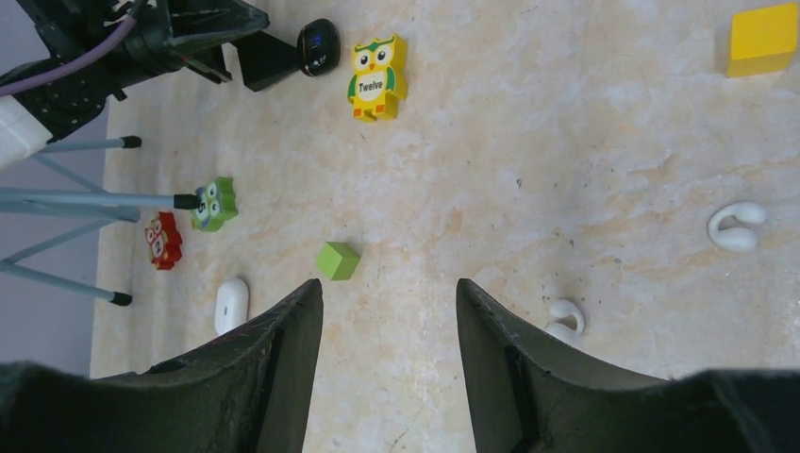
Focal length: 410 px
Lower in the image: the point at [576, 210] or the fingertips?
The fingertips
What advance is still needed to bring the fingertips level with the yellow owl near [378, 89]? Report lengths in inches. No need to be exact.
9 in
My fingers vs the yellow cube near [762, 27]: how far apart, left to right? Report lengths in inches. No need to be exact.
7 in to the right
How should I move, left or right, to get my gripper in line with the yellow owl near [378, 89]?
Left
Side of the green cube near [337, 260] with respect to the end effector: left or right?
Left
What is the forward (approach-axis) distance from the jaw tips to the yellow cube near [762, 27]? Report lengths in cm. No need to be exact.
13 cm
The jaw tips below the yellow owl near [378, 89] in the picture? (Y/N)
Y
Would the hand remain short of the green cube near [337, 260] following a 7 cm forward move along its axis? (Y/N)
Y
